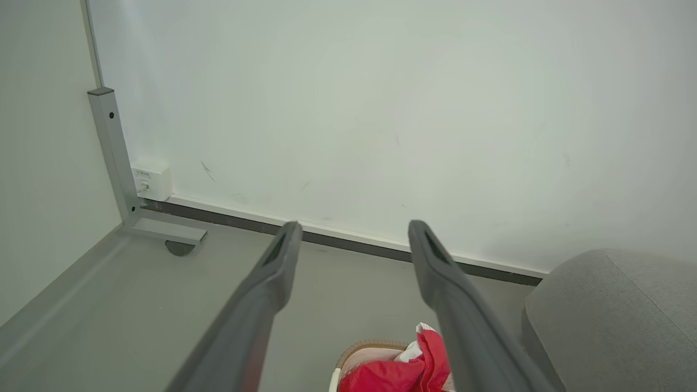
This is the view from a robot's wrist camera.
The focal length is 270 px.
Prompt: 100 centimeters — is the seat near (615, 304) closer than that to the camera? (Y/N)
Response: Y

